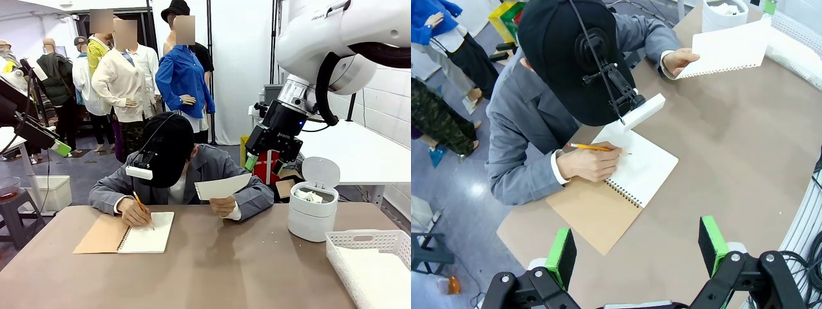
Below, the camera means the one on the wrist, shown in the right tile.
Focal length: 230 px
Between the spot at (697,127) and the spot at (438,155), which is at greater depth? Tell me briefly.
The spot at (438,155).
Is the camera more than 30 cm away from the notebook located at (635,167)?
yes
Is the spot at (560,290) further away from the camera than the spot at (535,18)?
no
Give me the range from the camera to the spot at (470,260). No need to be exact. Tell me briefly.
About 147 cm from the camera.
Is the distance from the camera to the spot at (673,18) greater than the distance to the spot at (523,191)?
yes
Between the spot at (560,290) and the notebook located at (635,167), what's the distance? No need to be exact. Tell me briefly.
Roughly 48 cm.
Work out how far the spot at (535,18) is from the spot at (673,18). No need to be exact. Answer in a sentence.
My estimate is 214 cm.
